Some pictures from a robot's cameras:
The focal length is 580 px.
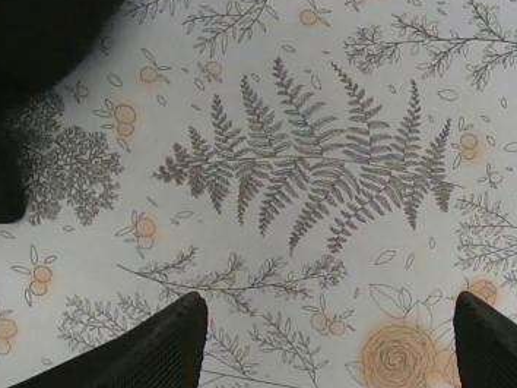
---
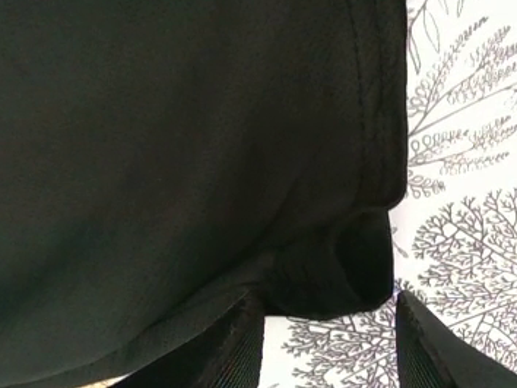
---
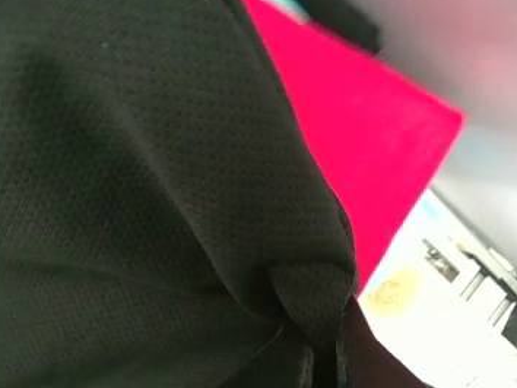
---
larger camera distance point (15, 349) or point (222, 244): point (15, 349)
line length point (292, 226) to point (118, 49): 4.5 cm
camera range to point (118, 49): 10.7 cm
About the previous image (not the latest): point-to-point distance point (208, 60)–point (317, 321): 8.0 cm
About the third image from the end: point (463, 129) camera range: 29.6 cm
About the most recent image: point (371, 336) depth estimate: 10.7 cm
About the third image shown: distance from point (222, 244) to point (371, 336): 3.4 cm
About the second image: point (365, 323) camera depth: 16.7 cm
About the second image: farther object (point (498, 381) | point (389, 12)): point (389, 12)
